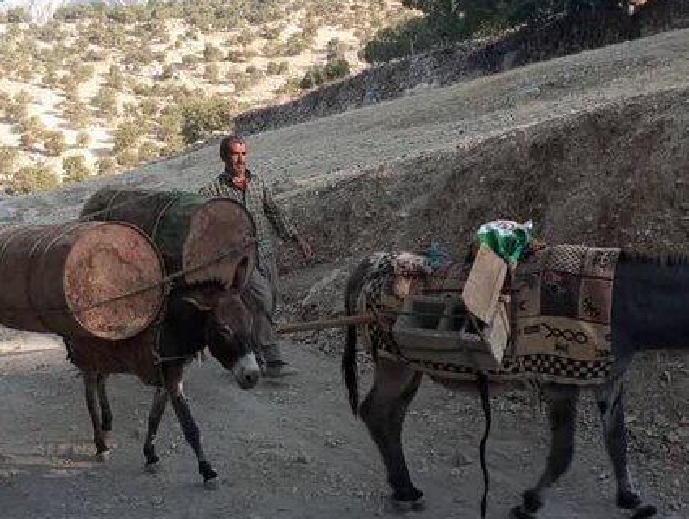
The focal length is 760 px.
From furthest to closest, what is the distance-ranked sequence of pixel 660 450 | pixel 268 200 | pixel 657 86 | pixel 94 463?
1. pixel 657 86
2. pixel 268 200
3. pixel 94 463
4. pixel 660 450

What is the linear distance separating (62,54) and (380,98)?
127ft

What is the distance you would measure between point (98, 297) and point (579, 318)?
2.73 m

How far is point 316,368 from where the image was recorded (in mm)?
7205

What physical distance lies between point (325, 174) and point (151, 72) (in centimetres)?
4880

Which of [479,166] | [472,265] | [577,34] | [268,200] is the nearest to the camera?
[472,265]

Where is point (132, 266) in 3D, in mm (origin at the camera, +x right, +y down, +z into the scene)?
(-1312, 46, 4690)

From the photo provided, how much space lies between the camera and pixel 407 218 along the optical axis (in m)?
8.42

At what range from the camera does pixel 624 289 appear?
12.8 feet

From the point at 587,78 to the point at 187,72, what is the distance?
4871 centimetres

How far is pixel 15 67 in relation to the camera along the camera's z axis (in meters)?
53.7

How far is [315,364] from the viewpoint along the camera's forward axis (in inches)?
289

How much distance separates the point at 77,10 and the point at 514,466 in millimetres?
72892

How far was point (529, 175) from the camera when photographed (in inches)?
290

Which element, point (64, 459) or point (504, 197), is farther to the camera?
point (504, 197)

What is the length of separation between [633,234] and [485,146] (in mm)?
2711

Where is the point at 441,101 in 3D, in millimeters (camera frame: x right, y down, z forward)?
(2231, -3618, 17479)

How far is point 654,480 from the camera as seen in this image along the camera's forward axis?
15.0 ft

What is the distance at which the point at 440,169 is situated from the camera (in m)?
8.85

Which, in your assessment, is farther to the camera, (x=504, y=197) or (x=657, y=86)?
(x=657, y=86)

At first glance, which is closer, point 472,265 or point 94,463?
point 472,265

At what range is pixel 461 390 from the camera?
4.39m

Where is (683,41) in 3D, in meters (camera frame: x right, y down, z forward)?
(6.11, -3.93, 13.77)
